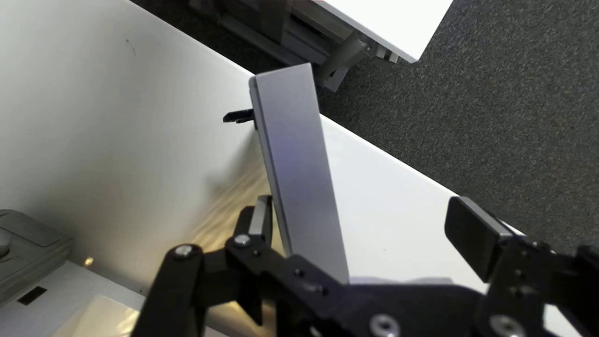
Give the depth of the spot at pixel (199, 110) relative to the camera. 37.6 cm
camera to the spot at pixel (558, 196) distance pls 148.7 cm
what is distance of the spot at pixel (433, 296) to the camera 8.6 cm
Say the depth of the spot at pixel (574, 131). 143.7 cm
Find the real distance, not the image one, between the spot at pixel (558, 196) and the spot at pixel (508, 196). 25.4 cm
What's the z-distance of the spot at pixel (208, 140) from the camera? 38.2 cm
